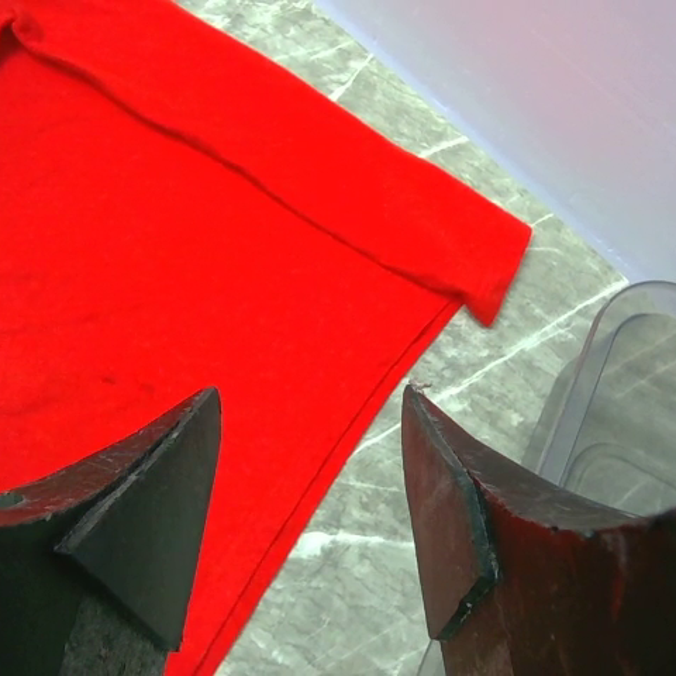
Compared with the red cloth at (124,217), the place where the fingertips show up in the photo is lower.
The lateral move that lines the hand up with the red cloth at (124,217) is 0.124m to the left.
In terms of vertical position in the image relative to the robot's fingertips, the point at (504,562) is further down.
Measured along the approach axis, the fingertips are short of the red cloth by 0.197m.
